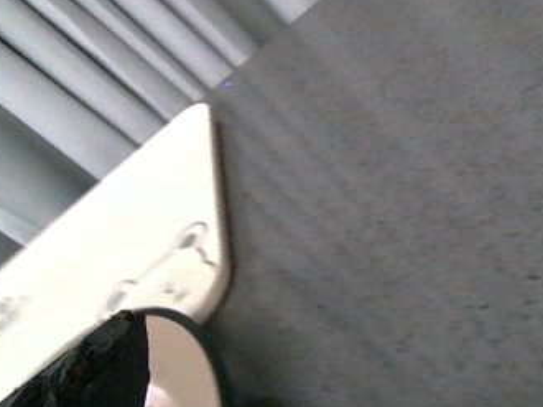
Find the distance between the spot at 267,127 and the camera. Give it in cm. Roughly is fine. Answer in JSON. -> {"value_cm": 49}
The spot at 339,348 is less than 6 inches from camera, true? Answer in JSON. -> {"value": false}
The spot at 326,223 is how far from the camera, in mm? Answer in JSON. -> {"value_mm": 363}
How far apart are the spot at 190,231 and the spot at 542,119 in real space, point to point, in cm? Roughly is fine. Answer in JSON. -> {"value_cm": 25}
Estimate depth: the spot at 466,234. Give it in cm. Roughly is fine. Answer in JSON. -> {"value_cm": 28}
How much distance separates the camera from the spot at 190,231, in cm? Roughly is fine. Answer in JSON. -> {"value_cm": 46}
